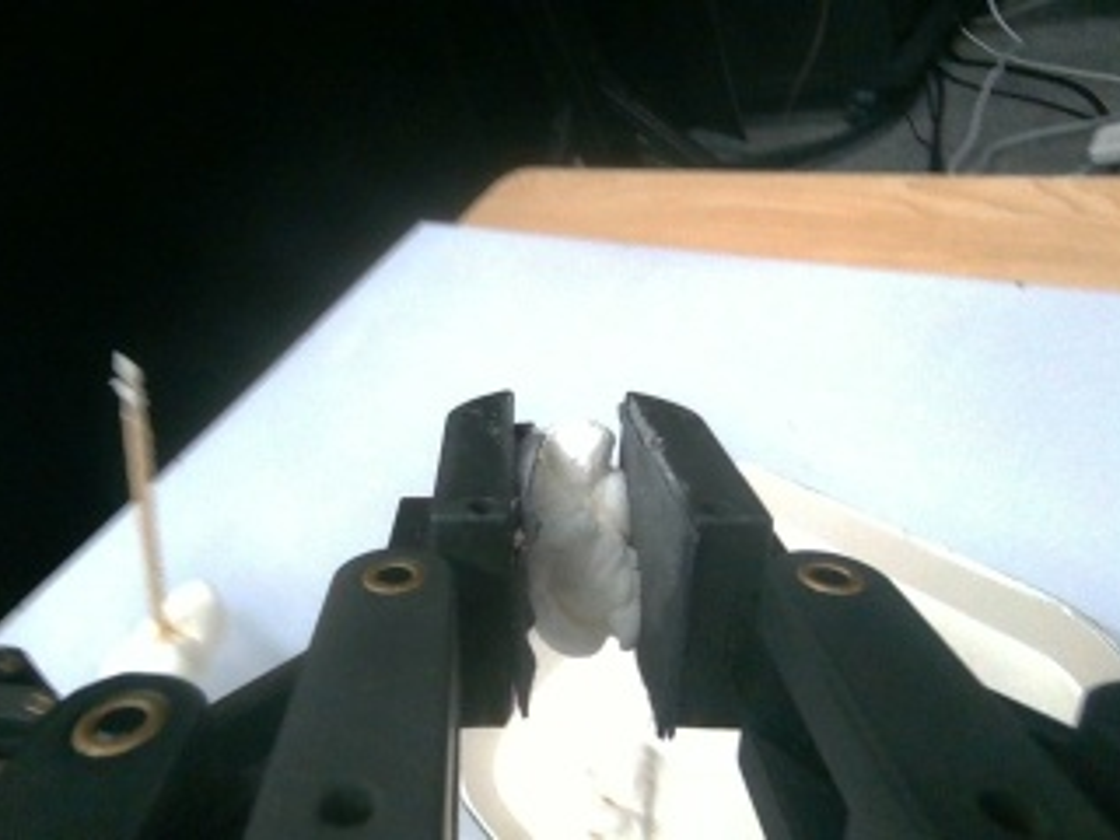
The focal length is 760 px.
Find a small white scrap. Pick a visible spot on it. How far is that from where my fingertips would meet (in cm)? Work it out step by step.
Where the fingertips would meet: at (552, 464), depth ≈ 11.2 cm
Small white scrap: at (579, 551), depth ≈ 9.2 cm
Ahead = object depth - fingertip depth = 9.2 - 11.2 = -2.0 cm
Right of the fingertips ≈ 0.2 cm
Down from the fingertips ≈ 0.9 cm
Total distance = sqrt(ahead^2 + right^2 + down^2) = sqrt((-2.0)^2 + 0.2^2 + 0.9^2) = 2.2 cm
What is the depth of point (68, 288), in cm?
96.6
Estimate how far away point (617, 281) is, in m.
0.419
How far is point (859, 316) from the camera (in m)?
0.323
